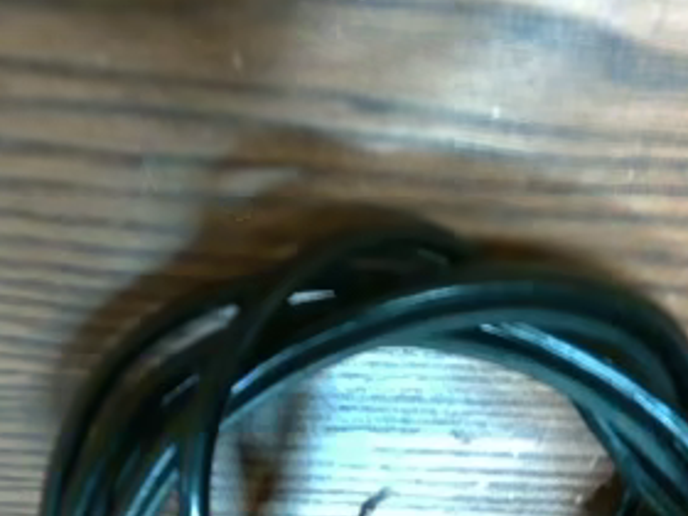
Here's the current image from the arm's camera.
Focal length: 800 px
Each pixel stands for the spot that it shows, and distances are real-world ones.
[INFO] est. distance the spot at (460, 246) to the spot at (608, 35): 0.036 m
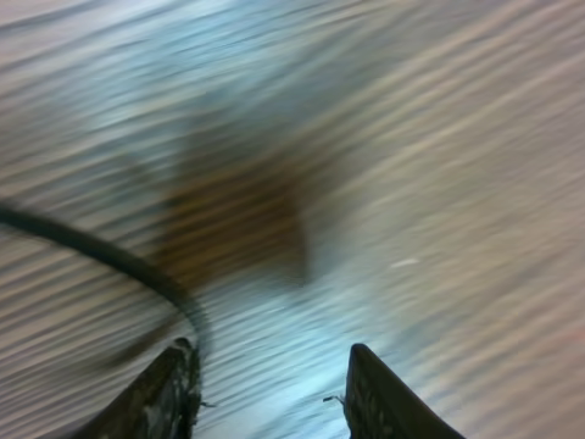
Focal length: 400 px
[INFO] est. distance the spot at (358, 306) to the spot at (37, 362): 0.098 m
